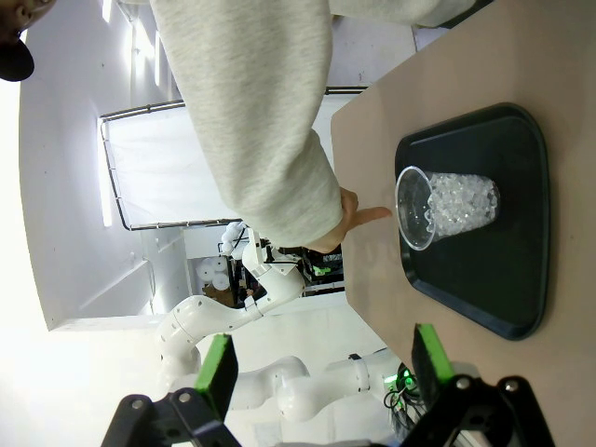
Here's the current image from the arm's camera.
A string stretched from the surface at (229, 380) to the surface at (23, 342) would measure 6 feet.
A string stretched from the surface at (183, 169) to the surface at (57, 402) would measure 5 feet.
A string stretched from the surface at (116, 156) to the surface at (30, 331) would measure 4 feet.
